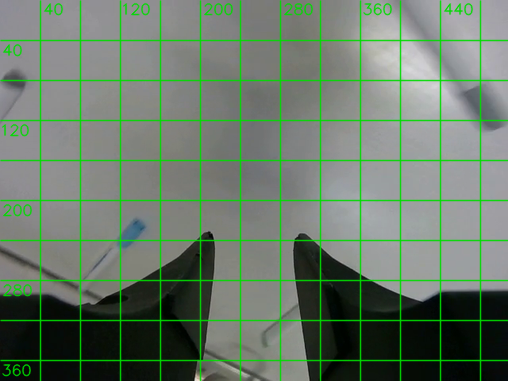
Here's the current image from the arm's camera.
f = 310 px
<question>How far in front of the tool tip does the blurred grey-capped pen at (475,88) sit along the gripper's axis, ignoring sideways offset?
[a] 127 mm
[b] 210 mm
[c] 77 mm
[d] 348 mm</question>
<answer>[c] 77 mm</answer>
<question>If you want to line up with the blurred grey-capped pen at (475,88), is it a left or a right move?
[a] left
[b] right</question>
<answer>[b] right</answer>
